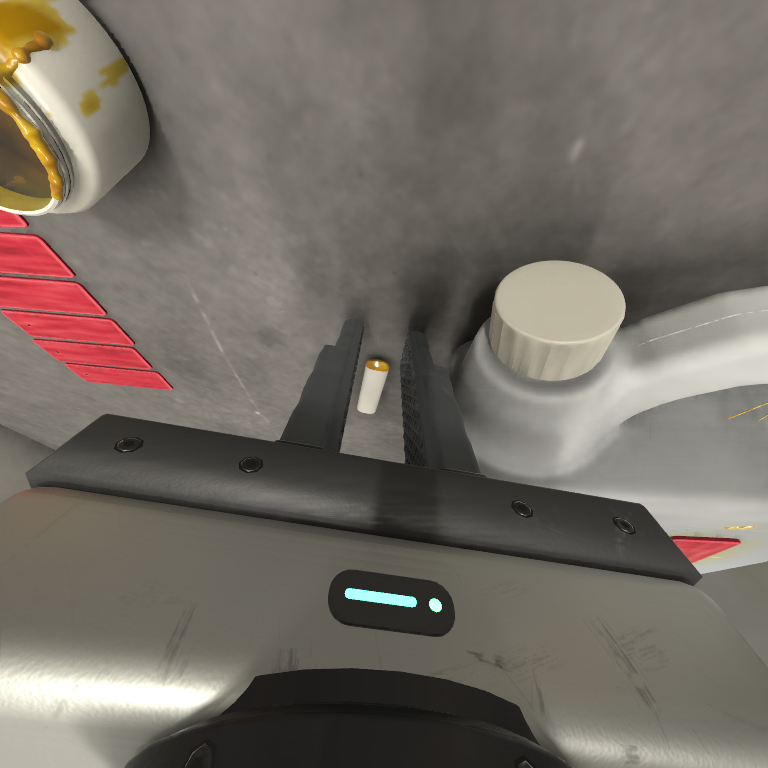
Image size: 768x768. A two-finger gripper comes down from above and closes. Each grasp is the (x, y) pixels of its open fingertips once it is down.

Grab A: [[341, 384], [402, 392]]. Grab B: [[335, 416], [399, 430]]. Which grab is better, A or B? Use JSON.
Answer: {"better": "A", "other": "misses"}

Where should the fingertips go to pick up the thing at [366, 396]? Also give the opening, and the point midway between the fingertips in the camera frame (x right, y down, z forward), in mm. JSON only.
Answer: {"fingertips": [[348, 378], [397, 387]], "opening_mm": 38, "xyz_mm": [-9, 0, 265]}

